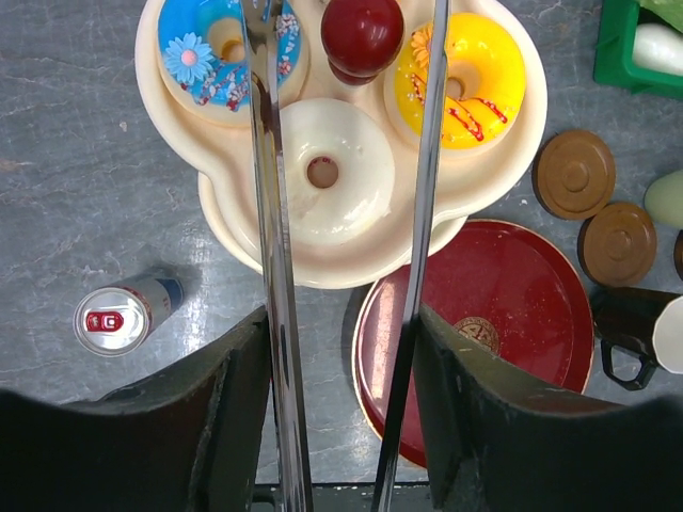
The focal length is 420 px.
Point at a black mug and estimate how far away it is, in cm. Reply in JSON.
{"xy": [638, 320], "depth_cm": 44.1}
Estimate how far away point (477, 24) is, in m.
0.193
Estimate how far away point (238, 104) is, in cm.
18.9
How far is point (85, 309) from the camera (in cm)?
29.9
